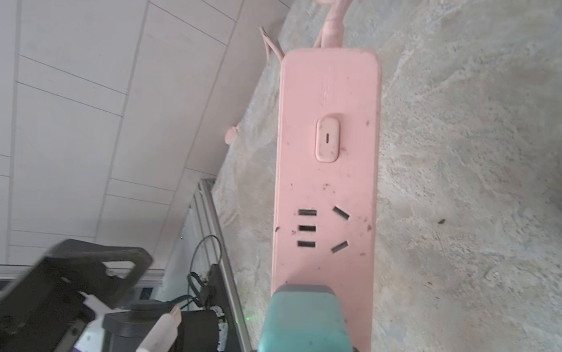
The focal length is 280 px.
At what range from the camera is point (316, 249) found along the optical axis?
0.104m

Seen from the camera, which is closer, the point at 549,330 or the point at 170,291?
the point at 549,330

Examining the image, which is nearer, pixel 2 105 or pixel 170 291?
pixel 2 105

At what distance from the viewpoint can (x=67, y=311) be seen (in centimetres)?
23.9

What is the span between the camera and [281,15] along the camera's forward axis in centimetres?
50.1

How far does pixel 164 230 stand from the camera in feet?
2.230

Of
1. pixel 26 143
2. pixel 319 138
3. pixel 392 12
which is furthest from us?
pixel 26 143

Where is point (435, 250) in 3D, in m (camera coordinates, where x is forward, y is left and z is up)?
(0.180, -0.107, -0.048)

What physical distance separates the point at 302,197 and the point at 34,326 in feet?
0.804

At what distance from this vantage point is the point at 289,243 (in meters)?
0.106

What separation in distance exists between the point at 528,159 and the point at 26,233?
0.769m

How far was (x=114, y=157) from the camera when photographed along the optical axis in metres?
0.548

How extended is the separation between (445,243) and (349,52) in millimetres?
138

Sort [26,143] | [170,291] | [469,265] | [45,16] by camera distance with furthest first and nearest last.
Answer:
[170,291]
[26,143]
[45,16]
[469,265]

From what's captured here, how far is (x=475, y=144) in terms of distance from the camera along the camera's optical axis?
0.569 feet

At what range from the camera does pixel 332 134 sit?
106 millimetres

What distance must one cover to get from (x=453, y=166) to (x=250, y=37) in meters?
0.424

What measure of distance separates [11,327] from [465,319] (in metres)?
0.309

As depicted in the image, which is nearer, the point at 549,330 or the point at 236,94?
the point at 549,330

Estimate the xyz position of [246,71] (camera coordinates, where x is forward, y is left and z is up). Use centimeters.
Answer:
(53.3, 6.1, 17.5)

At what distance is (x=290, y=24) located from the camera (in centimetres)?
41.6

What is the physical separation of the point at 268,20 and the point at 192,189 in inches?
14.06

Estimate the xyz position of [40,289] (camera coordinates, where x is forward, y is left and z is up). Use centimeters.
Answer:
(22.9, 19.1, -8.5)
